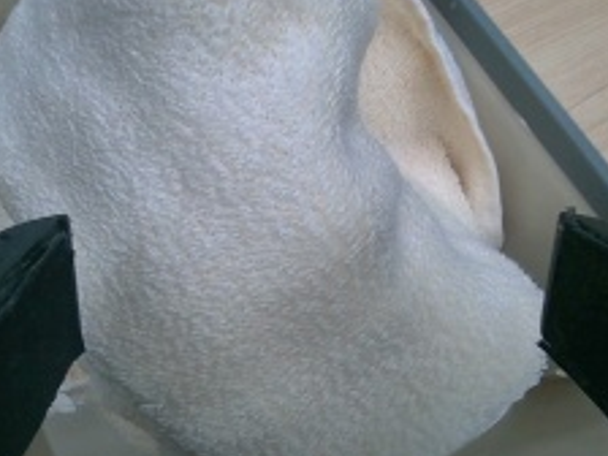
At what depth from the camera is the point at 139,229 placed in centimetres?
11.0

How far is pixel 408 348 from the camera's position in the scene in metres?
0.120

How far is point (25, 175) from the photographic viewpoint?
0.434ft

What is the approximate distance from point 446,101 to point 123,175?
0.352 ft

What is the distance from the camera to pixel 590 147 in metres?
0.176

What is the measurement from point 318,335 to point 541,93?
11.2 centimetres

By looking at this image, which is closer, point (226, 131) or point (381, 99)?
point (226, 131)

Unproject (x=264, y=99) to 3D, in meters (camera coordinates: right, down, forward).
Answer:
(-0.007, -0.024, 0.108)

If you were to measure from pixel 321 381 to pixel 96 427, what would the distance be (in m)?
0.132

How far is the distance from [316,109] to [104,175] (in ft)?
0.146

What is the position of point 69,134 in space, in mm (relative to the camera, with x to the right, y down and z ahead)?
(-51, -20, 124)

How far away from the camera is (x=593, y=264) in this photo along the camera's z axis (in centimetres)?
8.9

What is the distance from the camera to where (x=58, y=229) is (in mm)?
88

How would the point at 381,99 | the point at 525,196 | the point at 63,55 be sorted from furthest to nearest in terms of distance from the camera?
1. the point at 525,196
2. the point at 381,99
3. the point at 63,55

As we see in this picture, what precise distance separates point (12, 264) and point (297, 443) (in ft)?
0.214

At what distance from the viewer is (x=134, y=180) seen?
0.112m

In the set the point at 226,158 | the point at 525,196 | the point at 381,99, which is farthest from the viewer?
the point at 525,196

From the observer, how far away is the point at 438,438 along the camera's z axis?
5.03 inches

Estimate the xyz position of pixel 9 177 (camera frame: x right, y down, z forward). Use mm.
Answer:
(-71, -12, 135)

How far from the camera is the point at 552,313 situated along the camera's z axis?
9.9 centimetres

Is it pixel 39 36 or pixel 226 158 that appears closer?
pixel 226 158

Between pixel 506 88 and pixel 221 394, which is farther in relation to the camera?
pixel 506 88

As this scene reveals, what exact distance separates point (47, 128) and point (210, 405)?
0.237 ft
